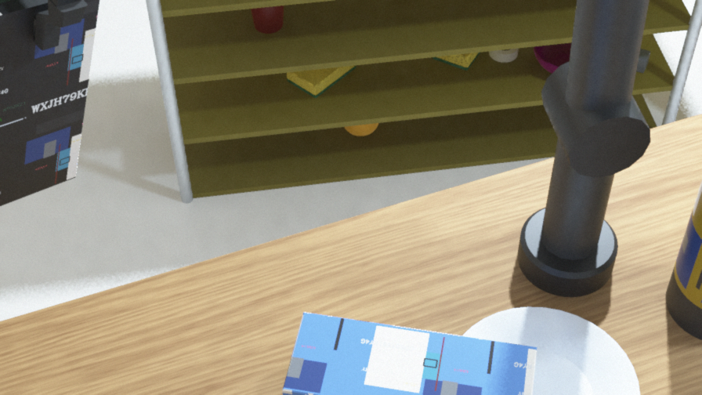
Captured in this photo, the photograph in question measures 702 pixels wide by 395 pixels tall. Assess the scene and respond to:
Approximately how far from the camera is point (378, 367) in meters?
0.75

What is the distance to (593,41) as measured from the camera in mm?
843

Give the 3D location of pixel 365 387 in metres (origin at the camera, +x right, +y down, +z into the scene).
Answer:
(0.009, 0.124, 0.744)

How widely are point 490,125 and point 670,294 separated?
45.20 inches

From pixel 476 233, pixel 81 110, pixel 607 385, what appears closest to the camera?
pixel 81 110

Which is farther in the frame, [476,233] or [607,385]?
[476,233]

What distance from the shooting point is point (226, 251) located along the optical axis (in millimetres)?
1964

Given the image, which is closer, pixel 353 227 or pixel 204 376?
pixel 204 376

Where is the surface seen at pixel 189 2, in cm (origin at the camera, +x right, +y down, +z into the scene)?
(-24.8, -29.8, 174.5)

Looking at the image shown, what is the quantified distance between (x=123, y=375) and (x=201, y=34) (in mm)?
1015

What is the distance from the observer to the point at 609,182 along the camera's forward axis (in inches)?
37.88

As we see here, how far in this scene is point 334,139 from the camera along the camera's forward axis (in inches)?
83.80

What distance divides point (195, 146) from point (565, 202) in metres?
1.24

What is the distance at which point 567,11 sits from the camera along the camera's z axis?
1.94 meters

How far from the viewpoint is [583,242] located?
3.315 ft

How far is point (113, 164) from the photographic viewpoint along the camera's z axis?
2.11 m

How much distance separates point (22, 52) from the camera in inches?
29.20

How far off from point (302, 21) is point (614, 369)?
3.602 feet

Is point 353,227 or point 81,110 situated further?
point 353,227

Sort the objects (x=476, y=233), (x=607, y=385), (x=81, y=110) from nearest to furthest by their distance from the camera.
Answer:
(x=81, y=110)
(x=607, y=385)
(x=476, y=233)

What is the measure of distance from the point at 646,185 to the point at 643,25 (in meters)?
0.32

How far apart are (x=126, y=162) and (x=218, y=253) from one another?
0.941ft

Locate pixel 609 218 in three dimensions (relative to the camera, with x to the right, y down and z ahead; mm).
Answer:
(250, 20, 1106)
